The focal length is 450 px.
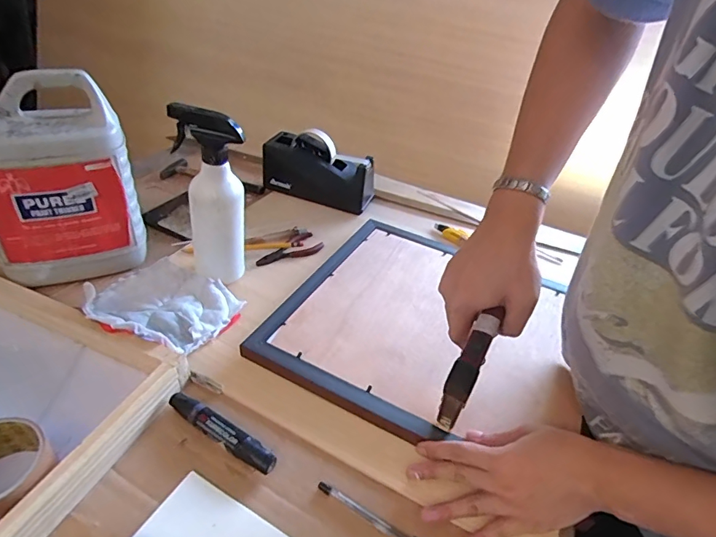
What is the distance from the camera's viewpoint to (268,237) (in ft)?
2.36

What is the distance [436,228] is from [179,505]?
578mm

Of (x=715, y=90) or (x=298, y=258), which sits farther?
(x=298, y=258)

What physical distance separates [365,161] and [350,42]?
93.8cm

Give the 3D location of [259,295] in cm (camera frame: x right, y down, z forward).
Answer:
(-13.7, 3.7, 62.1)

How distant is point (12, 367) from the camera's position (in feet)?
1.65

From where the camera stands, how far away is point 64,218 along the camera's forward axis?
563 mm

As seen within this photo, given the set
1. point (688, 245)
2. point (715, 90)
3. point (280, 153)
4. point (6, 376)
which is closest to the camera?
point (715, 90)

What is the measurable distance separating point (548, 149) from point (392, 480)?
342mm

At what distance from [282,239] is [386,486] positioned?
1.362 ft

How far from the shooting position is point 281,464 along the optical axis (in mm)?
439

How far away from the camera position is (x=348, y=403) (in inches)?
19.42

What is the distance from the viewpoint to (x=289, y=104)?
5.143ft

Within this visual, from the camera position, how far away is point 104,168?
1.820 ft

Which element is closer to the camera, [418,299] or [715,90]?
[715,90]

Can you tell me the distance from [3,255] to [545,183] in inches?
25.16

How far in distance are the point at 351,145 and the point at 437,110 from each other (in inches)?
12.30

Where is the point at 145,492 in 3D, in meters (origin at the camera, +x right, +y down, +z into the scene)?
(-0.195, 0.206, 0.412)

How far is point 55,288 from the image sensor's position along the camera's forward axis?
612 mm

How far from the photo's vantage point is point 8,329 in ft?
1.80

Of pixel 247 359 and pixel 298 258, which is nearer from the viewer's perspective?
pixel 247 359

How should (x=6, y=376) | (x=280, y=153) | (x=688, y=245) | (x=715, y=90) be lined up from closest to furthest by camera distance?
(x=715, y=90)
(x=688, y=245)
(x=6, y=376)
(x=280, y=153)

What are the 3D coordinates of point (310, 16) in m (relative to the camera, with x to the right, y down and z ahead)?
(-0.160, -0.844, 1.500)
